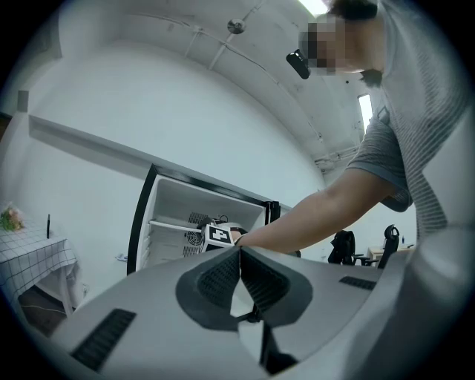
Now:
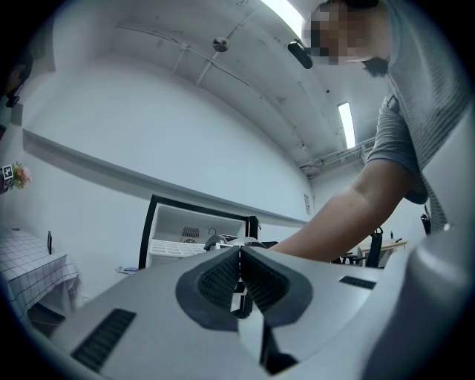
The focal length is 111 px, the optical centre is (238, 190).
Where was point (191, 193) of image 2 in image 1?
[201, 178]
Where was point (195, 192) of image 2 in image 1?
[205, 177]
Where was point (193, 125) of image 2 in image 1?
[205, 108]
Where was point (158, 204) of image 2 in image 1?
[158, 176]
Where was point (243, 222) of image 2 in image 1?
[263, 208]
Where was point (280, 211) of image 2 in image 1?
[293, 204]
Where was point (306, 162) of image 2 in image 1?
[322, 155]
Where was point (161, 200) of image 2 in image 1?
[163, 171]
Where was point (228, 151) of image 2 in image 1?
[242, 136]
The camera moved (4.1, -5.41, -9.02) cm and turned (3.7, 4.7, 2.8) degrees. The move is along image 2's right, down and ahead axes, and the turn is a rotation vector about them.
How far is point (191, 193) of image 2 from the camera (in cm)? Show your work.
In image 1: (201, 178)
Lens distortion: small
Corrected for the turn = (201, 178) rotated by (-3.7, -4.7, -2.8) degrees = (190, 187)
Shift in y = 187 − 193 = -6 px, too small to triangulate
Depth ≈ 102.8 cm
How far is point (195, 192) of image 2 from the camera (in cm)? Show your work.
In image 1: (205, 177)
Lens distortion: small
Corrected for the turn = (205, 177) rotated by (-3.7, -4.7, -2.8) degrees = (195, 186)
Shift in y = 186 − 192 = -6 px, too small to triangulate
Depth ≈ 101.8 cm
